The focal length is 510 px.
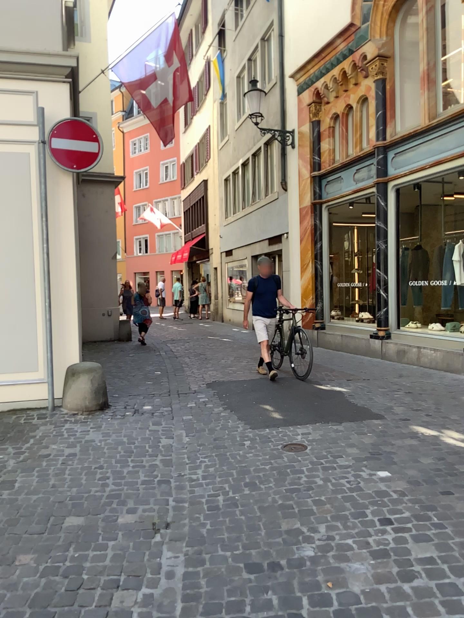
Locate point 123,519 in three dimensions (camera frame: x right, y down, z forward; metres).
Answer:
(-0.63, 1.22, 2.93)

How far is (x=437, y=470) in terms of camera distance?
3453mm

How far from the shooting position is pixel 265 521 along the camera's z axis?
2.85 m

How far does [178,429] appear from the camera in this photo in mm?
4570

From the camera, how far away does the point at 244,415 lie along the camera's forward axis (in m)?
4.95

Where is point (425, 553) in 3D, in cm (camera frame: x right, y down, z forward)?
(93, 118, 246)

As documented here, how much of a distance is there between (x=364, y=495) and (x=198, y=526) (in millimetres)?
1037

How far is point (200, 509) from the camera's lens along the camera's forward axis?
3037 millimetres

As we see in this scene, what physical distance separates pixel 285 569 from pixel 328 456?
147cm

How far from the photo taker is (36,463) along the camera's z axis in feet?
12.4

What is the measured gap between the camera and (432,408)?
16.1ft

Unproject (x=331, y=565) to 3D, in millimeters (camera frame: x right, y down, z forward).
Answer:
(462, 1214, 2408)

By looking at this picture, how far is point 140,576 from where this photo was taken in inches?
93.8

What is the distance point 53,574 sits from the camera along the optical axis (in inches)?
94.1
